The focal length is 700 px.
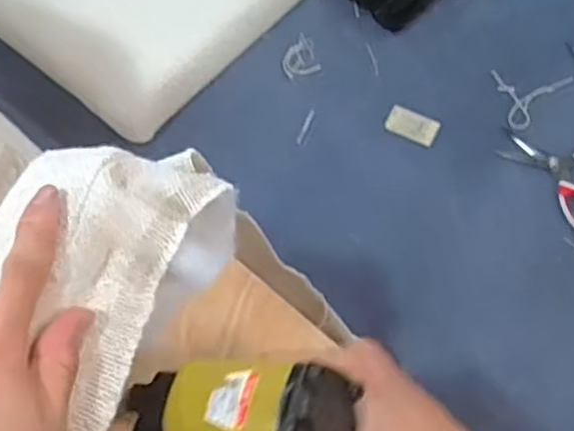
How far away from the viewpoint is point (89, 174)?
0.39 metres

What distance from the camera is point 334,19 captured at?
90.6 cm

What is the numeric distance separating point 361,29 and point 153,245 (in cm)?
59.5

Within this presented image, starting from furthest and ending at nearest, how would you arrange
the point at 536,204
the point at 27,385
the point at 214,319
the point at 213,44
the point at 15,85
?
1. the point at 15,85
2. the point at 213,44
3. the point at 536,204
4. the point at 214,319
5. the point at 27,385

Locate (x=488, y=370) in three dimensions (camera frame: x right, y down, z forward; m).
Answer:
(0.208, 0.159, 0.711)

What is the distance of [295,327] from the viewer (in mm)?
553

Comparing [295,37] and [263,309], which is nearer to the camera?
[263,309]

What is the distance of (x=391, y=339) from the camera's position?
0.73 metres

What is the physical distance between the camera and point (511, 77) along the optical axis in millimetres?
853

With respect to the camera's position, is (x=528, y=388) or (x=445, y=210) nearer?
(x=528, y=388)

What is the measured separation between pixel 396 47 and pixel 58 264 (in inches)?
24.73

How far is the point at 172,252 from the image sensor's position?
39.4 cm

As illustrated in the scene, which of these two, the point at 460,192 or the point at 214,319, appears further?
the point at 460,192

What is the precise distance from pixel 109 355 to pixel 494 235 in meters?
0.50

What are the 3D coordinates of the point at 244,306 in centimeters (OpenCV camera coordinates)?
(-2.9, 6.4, 51.4)

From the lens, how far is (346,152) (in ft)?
2.73

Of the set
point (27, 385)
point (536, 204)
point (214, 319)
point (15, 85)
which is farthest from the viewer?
point (15, 85)

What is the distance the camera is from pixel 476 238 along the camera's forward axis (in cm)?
76.2

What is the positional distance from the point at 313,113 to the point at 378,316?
271 mm

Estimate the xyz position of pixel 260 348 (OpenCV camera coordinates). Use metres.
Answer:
(-0.018, 0.096, 0.525)

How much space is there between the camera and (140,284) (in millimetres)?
399

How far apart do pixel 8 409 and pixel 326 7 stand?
0.71 metres

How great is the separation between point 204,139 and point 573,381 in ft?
1.66
